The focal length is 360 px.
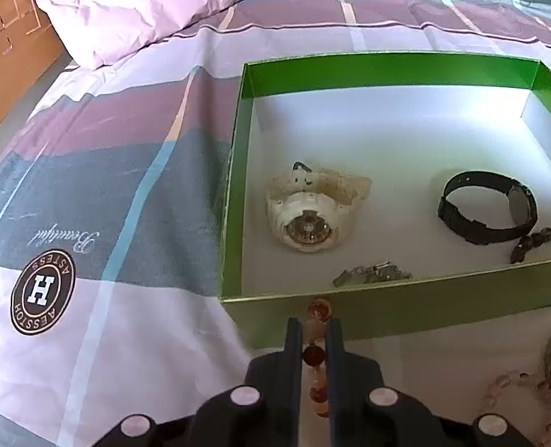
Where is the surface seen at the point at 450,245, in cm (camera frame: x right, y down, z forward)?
(11.9, 1.4, 22.1)

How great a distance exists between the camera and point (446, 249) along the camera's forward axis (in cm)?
22.0

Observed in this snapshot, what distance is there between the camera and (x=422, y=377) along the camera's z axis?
0.570 ft

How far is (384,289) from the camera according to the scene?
5.47 inches

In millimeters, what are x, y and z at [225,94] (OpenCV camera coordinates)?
(-56, -141, 370)

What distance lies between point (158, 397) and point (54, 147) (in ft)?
1.128

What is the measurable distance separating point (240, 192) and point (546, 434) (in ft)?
0.788

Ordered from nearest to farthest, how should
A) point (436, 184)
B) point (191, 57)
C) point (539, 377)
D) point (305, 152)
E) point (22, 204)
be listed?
point (539, 377), point (436, 184), point (305, 152), point (22, 204), point (191, 57)

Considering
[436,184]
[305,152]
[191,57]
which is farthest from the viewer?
[191,57]

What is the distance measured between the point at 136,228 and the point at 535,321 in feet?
0.986

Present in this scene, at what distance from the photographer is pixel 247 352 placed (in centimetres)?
20.0

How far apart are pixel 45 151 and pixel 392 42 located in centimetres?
47.0

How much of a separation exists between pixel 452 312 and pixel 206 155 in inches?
9.21

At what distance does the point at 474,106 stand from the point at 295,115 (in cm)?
17.0

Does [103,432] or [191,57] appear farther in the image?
[191,57]

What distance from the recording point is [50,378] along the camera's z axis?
203 millimetres

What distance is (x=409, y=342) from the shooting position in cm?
18.8

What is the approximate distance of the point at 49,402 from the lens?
19.2cm

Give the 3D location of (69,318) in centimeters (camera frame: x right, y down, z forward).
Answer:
(-16.0, 7.0, 23.2)

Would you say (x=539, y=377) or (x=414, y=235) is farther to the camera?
(x=414, y=235)

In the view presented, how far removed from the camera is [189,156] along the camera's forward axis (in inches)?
12.22

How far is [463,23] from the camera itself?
17.36 inches

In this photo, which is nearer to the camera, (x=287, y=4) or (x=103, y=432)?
(x=103, y=432)
